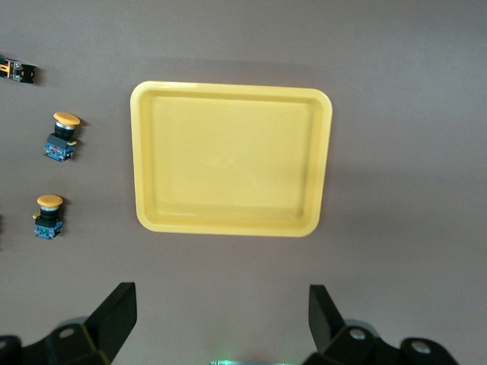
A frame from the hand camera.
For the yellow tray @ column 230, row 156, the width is 33.2 cm.
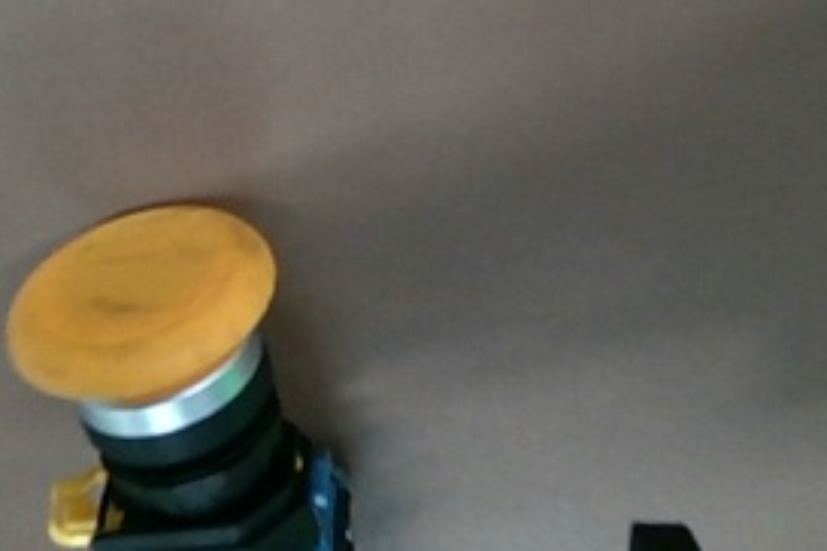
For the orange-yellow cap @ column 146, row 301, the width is 3.7 cm.
